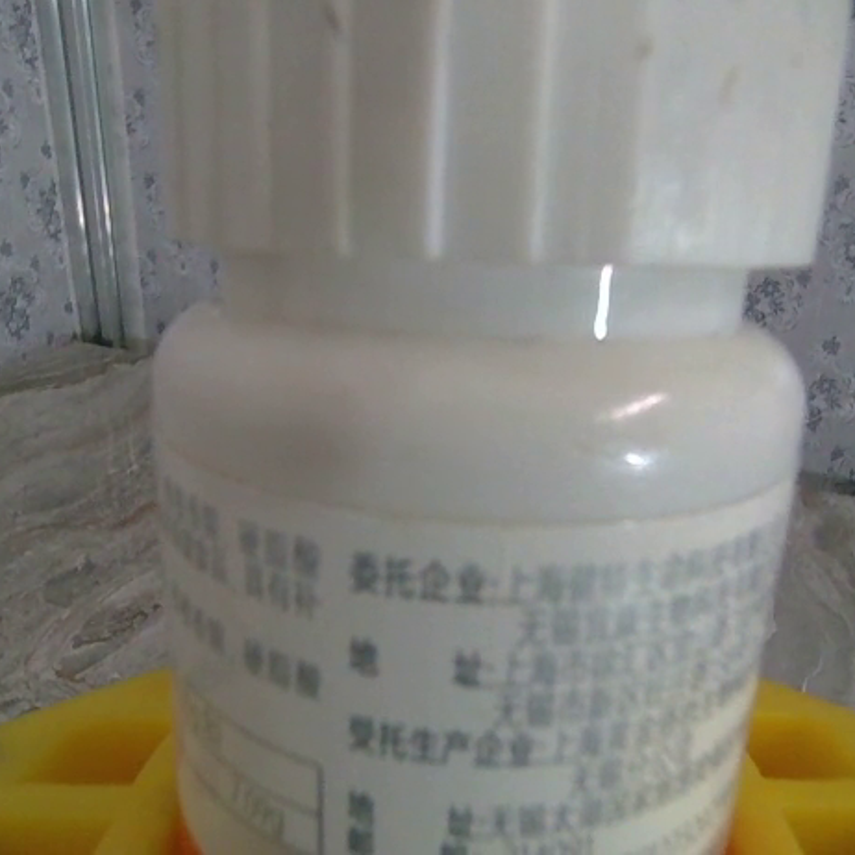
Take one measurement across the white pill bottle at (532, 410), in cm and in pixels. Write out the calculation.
True span ≈ 5.0 cm
Edge pixels: (154, 410), (804, 410)
Span in the image = 804 - 154 = 650 px
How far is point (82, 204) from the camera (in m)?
0.60
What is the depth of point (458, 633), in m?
0.05
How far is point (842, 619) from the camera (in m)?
0.38
